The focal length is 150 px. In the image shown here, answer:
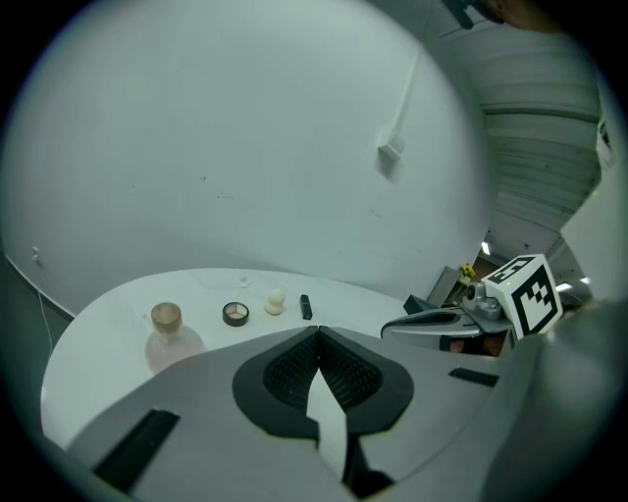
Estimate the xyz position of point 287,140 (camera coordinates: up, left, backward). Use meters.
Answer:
(0.323, 0.085, -0.365)

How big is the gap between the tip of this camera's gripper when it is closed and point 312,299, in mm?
330

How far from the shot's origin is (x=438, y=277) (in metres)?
0.996

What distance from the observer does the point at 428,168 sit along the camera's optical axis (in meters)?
0.560

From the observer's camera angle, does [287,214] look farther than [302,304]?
Yes

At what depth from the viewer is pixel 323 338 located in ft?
0.314

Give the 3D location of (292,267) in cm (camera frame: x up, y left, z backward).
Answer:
(-5.6, 8.5, -52.9)

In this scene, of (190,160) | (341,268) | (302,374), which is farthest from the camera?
(341,268)

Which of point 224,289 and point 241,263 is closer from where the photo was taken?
point 224,289

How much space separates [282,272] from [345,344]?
46.2 cm

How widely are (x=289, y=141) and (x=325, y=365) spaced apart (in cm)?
49.6

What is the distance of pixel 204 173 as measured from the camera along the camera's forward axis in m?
0.326

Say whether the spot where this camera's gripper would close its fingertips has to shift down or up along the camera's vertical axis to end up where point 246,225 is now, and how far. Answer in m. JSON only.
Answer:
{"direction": "up", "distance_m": 0.133}

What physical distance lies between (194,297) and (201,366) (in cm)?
29.1

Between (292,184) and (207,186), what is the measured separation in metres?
0.250

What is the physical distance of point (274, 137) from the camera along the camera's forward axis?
351mm

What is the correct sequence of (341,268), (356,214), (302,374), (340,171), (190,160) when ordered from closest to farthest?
(302,374)
(190,160)
(340,171)
(356,214)
(341,268)

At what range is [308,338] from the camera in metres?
0.091

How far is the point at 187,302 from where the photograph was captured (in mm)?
232

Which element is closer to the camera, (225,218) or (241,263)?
(225,218)

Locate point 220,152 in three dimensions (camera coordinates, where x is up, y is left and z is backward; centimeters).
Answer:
(27.4, 26.5, -32.0)

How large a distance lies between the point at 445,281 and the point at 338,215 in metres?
1.072

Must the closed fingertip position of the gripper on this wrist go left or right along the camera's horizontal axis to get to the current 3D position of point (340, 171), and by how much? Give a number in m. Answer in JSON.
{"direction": "right", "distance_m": 0.073}

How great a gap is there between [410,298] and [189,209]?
89.5cm

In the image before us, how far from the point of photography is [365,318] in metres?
0.438

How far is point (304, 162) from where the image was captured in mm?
406

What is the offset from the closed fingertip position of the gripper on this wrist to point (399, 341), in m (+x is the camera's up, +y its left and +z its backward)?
(-0.034, -0.073, -0.010)
